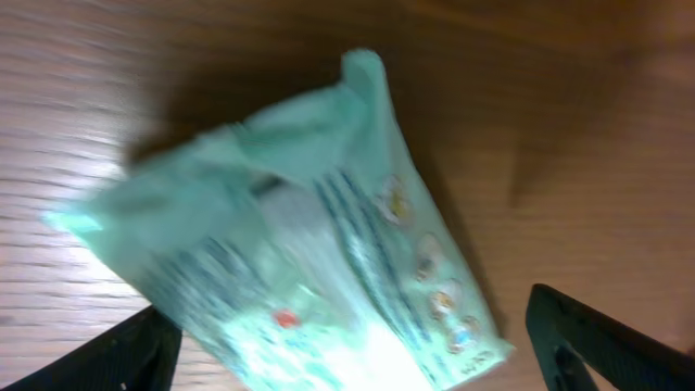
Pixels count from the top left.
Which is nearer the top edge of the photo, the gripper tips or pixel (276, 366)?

The gripper tips.

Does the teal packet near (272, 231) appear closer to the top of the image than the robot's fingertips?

Yes.

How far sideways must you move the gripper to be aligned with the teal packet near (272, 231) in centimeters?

1.6cm to the left.

